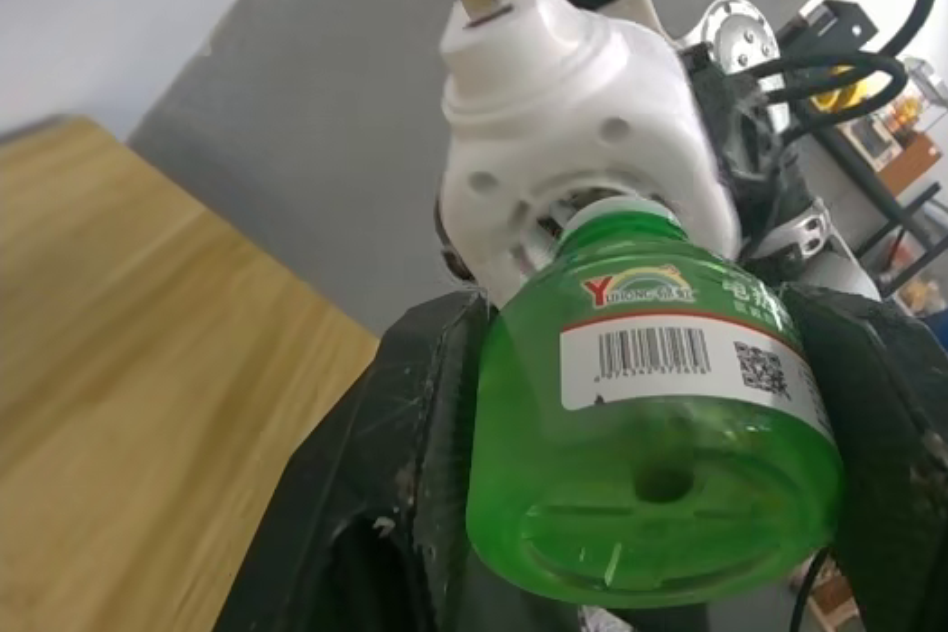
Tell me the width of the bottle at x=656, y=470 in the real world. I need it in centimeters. 4
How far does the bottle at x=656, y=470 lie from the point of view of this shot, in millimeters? 67
